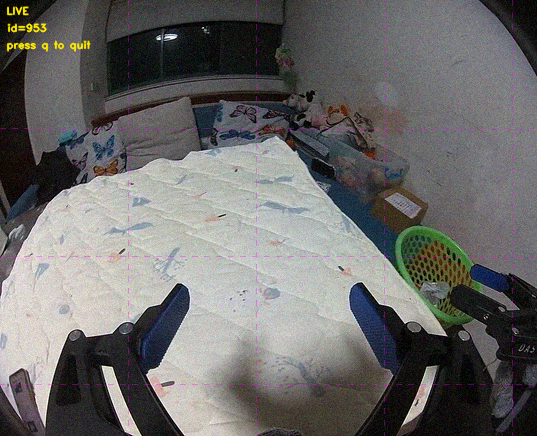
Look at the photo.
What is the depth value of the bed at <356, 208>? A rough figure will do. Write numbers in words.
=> Nine hundred thirty-five millimetres.
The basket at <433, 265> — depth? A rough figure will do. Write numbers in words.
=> Four hundred twenty-five millimetres.
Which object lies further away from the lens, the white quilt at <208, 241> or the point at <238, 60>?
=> The point at <238, 60>.
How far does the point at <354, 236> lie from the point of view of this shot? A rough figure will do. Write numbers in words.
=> Three hundred twenty millimetres.
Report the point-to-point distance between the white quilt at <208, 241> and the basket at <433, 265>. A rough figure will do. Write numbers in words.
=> Five hundred sixty-three millimetres.
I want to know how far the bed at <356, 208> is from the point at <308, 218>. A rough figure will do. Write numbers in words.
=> Six hundred eighty-nine millimetres.
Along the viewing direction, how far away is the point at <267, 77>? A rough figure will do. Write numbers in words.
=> One thousand nine hundred ten millimetres.
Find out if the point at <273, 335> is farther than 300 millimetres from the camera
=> No.
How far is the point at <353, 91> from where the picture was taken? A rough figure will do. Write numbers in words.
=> One thousand one hundred seven millimetres.
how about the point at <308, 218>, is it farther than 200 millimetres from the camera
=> Yes.
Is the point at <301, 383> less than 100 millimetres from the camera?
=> No.
